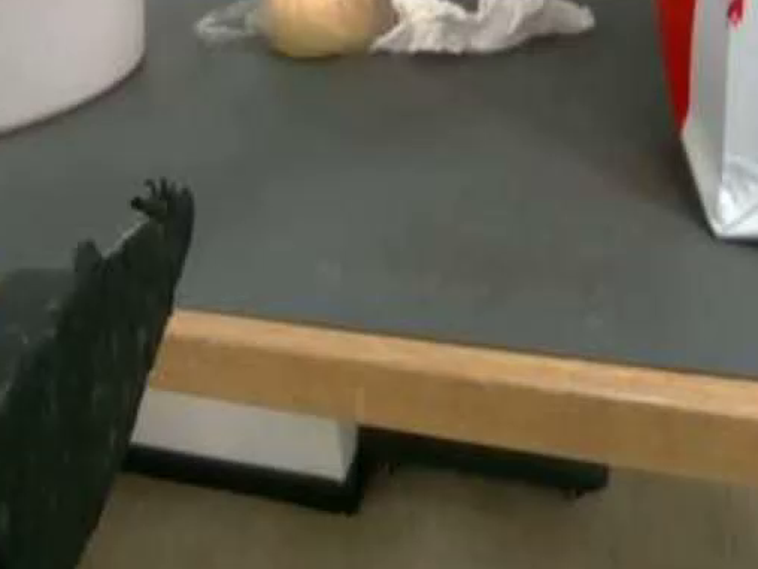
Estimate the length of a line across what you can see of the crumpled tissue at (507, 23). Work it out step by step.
True size: about 14.0 cm
Endpoints: (396, 21), (593, 25)
Apparent size = sqrt((593 - 396)^2 + (25 - 21)^2) = 197 px
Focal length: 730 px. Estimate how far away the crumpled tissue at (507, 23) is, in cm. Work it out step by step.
Depth = focal length * true size / apparent size = 730 * 14.0 / 197 = 51.9 cm
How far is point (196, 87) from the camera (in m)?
0.466
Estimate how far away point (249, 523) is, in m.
1.236
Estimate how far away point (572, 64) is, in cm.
46.5
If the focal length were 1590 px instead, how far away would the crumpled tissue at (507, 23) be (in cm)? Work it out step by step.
Depth = focal length * true size / apparent size = 1590 * 14.0 / 197 = 113.0 cm
